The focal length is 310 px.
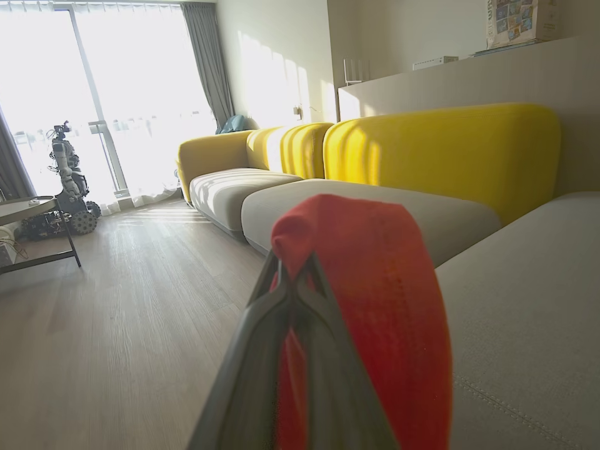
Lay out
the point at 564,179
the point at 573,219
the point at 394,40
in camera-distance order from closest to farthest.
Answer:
the point at 573,219 → the point at 564,179 → the point at 394,40

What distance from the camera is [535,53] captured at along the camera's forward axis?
112.4cm

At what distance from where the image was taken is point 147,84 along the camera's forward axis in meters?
3.354

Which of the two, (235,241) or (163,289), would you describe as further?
(235,241)

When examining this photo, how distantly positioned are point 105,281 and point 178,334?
0.841m

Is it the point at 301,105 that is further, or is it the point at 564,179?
the point at 301,105

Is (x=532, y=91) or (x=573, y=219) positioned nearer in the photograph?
(x=573, y=219)

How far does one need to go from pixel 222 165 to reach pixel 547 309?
272.3cm

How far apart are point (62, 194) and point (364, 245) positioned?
3.328 metres

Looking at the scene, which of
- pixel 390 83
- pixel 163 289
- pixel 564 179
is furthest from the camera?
pixel 390 83

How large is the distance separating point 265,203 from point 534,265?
115.1 cm

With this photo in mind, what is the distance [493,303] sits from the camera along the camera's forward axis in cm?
52.9

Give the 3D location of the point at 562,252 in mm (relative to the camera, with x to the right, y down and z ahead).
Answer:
(566, 61, 645)

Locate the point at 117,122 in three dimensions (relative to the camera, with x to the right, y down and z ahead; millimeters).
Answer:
(-2004, -1120, 3262)

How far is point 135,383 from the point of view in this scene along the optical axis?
0.976m

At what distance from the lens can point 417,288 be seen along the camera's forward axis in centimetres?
10.9

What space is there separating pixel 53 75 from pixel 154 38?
1.103 metres

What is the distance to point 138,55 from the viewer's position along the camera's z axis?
3265 mm

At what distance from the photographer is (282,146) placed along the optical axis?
232.1 cm

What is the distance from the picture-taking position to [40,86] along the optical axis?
9.387 feet

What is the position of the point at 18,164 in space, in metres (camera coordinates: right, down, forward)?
(-2.622, -0.566, 2.723)

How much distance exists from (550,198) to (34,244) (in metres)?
3.641

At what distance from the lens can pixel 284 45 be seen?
2.610m
